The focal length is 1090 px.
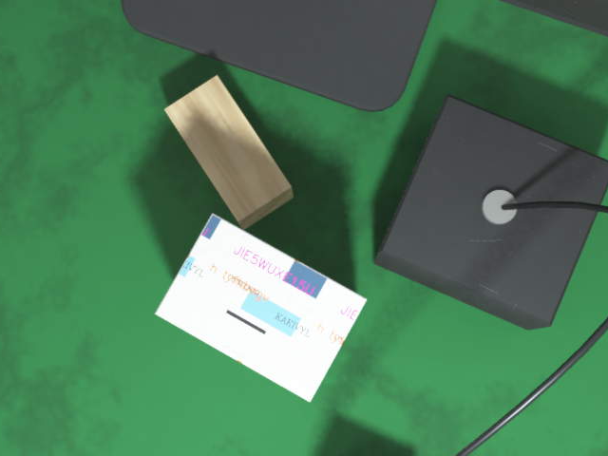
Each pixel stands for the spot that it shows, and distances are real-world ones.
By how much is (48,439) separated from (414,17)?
0.40m

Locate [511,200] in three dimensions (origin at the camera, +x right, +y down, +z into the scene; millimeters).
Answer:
(132, -17, 697)

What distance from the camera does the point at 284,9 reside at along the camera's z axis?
0.80m

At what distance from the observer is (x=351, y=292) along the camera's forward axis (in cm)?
60.8

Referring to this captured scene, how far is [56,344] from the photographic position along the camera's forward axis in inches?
30.77

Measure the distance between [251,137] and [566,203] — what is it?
0.22 metres

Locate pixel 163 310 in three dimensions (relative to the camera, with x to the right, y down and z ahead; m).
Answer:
(-0.078, 0.046, 0.609)

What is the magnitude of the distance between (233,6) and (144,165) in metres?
0.13

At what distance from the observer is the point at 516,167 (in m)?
0.70

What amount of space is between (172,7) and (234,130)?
11.8 centimetres

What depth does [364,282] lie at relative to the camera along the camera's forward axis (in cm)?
78.2

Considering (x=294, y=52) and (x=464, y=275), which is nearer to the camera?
(x=464, y=275)

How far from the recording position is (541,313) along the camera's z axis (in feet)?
2.27

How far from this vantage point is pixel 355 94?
2.589 feet

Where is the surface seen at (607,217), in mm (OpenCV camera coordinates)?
(216, -8, 785)

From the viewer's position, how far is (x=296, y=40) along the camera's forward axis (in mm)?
795

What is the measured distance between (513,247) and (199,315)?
215 mm

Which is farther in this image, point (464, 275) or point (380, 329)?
point (380, 329)

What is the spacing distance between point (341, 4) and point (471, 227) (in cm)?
20.5

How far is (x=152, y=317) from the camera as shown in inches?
30.81

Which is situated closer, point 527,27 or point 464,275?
point 464,275
